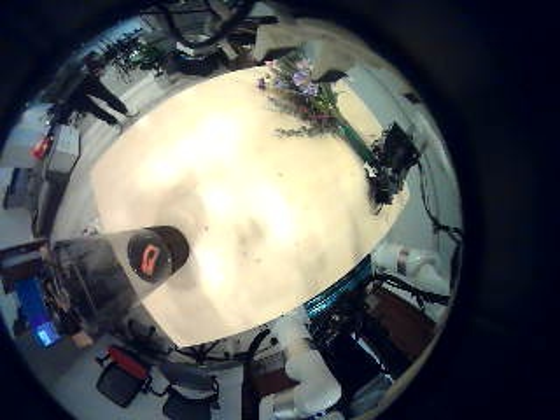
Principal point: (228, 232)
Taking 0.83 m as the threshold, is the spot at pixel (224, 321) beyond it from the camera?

No

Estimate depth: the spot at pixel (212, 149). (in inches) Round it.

11 in

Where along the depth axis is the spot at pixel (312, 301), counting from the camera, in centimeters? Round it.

36 cm

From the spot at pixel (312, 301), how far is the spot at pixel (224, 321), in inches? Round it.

12 in

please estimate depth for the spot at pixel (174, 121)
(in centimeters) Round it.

29 cm

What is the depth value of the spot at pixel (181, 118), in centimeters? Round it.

29 cm

